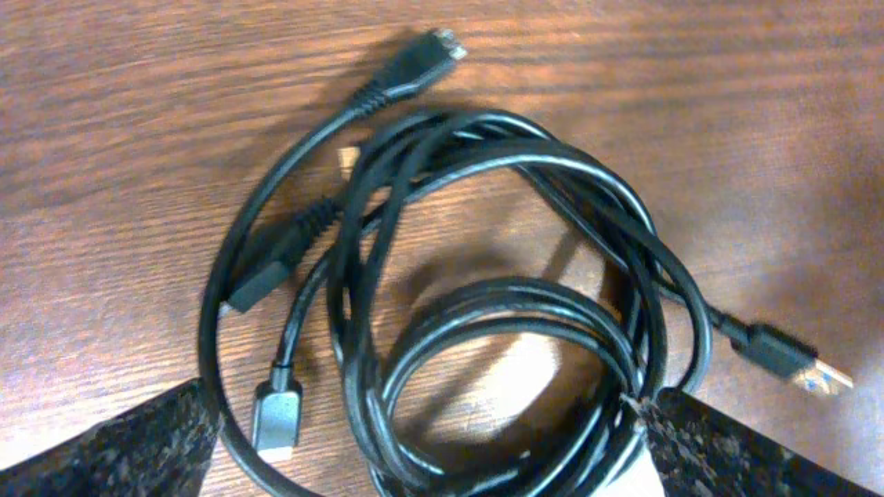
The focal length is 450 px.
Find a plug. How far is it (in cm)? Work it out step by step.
Position in the image: (274, 409)
Endpoints: (253, 412), (299, 415)
Apparent size = sqrt((299 - 253)^2 + (415 - 412)^2) = 46 px
True size ≈ 1.5 cm
Distance = focal length * true size / apparent size = 450 * 1.5 / 46 = 14.7 cm
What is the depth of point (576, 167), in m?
0.147
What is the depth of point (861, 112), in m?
0.191
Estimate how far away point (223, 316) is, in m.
0.150
